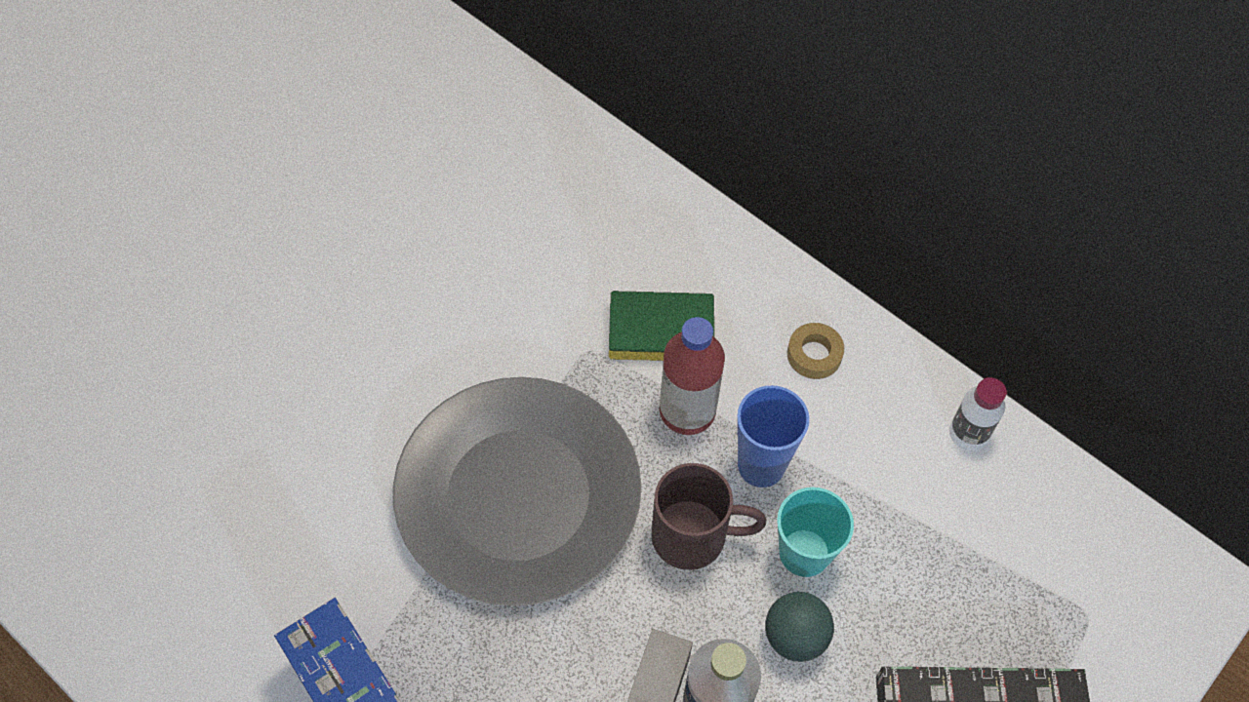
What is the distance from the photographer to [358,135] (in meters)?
1.663

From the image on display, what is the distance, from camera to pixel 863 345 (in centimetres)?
153.3

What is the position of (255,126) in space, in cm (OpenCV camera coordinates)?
(-44.5, -27.1, 166.7)

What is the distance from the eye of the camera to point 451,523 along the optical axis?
4.643 feet

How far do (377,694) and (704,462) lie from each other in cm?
41.8

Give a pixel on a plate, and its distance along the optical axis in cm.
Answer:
[516, 490], 143.5 cm

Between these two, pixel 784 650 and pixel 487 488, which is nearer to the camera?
pixel 784 650

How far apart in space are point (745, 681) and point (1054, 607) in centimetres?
36.5

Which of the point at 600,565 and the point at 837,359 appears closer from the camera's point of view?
the point at 600,565

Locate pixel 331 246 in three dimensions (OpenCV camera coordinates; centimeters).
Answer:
(-33.6, -12.0, 158.5)

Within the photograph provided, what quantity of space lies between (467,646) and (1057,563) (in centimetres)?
60.2

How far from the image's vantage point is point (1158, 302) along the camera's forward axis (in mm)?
1483

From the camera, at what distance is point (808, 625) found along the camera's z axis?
51.41 inches

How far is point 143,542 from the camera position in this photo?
1406 mm

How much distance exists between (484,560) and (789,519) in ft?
1.016

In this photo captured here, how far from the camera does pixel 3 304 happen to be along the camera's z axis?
1540 mm

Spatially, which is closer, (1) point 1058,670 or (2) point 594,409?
(1) point 1058,670

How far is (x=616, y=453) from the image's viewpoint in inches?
56.80
